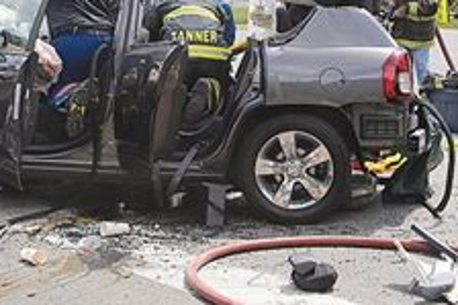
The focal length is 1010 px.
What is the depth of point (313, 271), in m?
4.832
